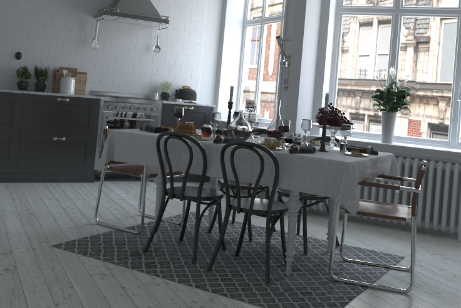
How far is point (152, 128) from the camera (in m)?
4.532
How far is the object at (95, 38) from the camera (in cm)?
720.7
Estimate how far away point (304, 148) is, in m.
3.821
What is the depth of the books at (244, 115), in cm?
728.8
